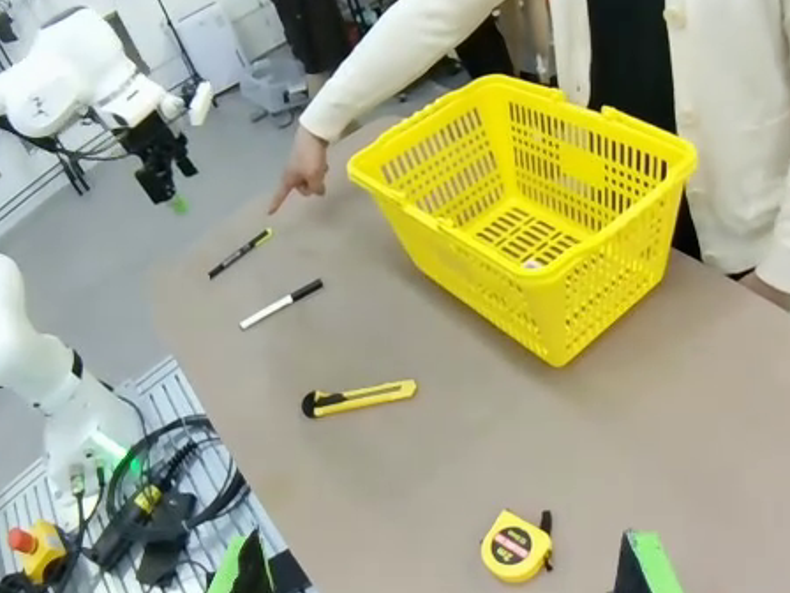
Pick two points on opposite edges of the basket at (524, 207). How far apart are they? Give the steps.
Actual size ≈ 27.6 cm
Edges: (451, 293), (586, 110)
Size in the image = √((586 − 451)² + (293 − 110)²) = 227 px
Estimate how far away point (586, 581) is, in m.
0.56
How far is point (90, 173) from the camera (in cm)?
378.2
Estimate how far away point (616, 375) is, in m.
0.69
